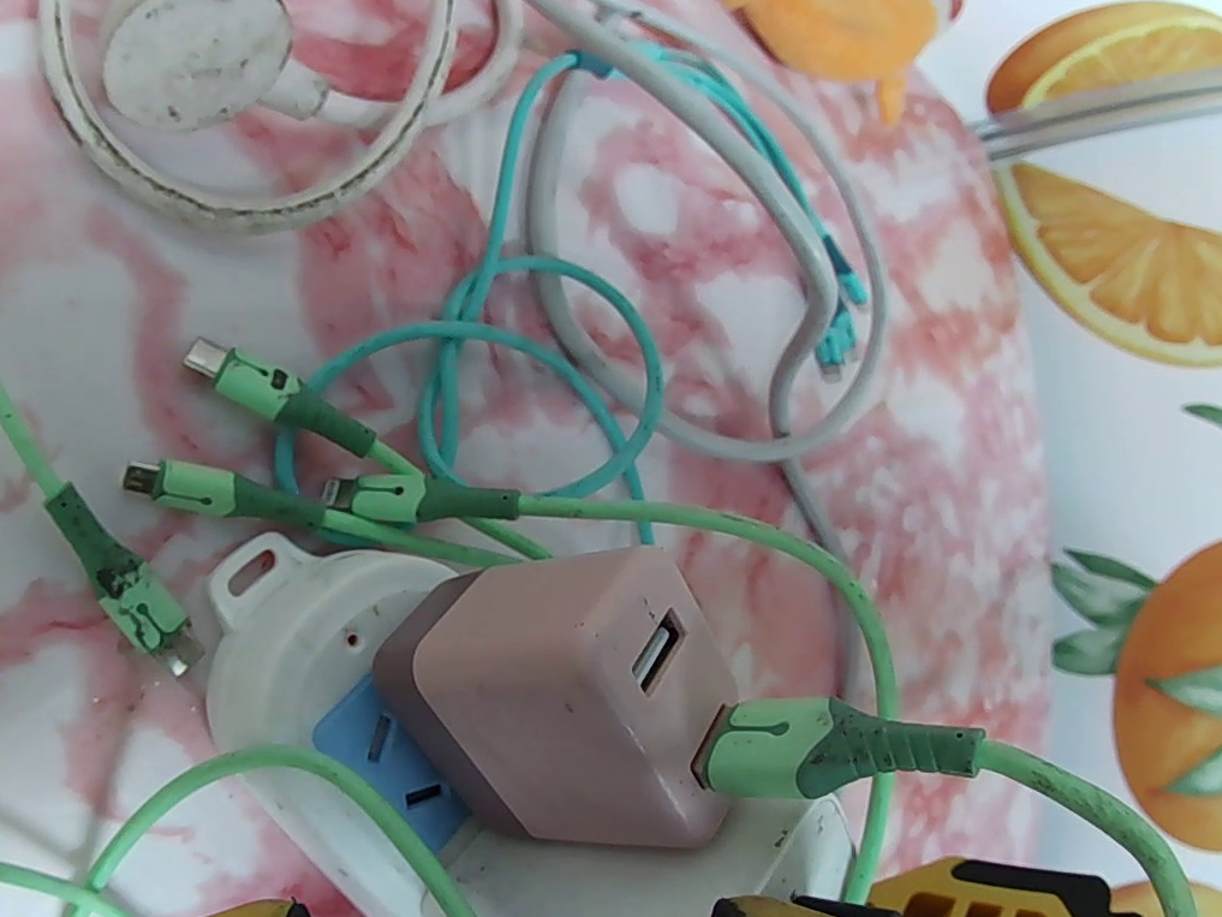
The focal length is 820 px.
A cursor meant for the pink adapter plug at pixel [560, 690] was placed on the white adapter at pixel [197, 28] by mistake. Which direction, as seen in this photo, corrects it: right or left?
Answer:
right
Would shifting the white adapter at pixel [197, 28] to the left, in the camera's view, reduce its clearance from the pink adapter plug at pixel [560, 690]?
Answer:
no
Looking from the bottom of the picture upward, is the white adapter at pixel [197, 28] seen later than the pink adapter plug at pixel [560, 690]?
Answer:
yes
